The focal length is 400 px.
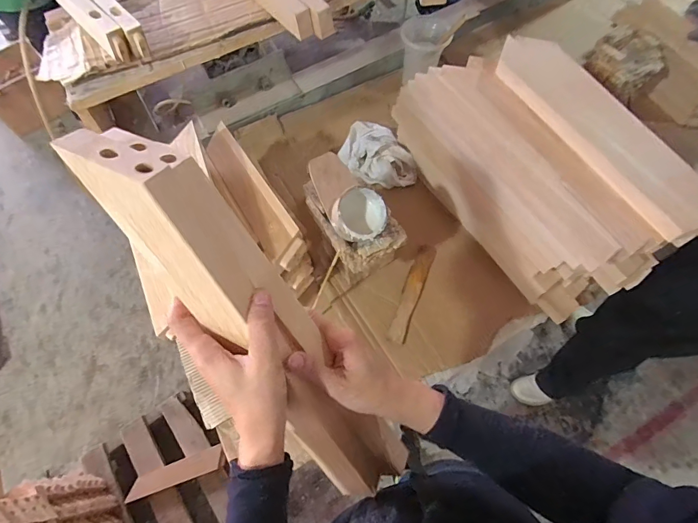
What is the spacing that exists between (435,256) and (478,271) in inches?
3.46

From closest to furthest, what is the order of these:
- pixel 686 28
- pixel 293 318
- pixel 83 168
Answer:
pixel 83 168, pixel 293 318, pixel 686 28

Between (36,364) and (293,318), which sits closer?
(293,318)

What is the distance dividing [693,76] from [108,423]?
6.105 feet

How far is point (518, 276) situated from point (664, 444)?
104.0 cm

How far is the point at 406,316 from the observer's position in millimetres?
756

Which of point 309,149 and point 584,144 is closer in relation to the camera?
point 584,144

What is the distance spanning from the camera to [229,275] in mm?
309

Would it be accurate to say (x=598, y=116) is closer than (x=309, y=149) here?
Yes

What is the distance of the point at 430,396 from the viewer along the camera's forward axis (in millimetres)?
396

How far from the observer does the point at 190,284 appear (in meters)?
0.31

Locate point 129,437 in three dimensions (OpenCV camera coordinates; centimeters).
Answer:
(-66.5, 53.3, 118.1)

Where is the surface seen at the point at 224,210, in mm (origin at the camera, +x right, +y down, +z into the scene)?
(-102, -42, 321)

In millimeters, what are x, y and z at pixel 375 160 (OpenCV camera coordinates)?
(54, -214, 852)

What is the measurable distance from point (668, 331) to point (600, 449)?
1.754 feet

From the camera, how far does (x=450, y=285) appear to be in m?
0.79

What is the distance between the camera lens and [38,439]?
1.26 metres

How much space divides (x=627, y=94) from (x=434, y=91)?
0.47m

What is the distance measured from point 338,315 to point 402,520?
0.39m

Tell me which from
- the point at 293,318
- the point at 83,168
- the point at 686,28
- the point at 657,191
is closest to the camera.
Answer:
the point at 83,168

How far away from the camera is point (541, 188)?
0.61 metres

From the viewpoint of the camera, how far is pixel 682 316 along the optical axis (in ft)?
3.10

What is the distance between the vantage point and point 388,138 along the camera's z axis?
881 mm
